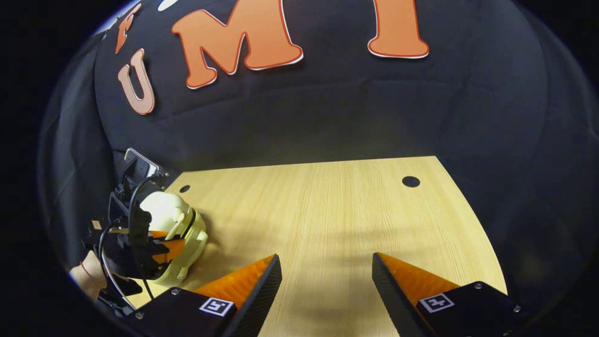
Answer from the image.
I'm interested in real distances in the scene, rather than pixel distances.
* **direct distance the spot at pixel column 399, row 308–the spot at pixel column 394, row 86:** 20.4 inches
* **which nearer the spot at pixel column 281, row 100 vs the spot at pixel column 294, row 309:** the spot at pixel column 294, row 309
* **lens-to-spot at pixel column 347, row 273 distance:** 12.2 inches
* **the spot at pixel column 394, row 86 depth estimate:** 16.5 inches
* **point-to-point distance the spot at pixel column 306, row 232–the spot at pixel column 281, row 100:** 15.3 inches
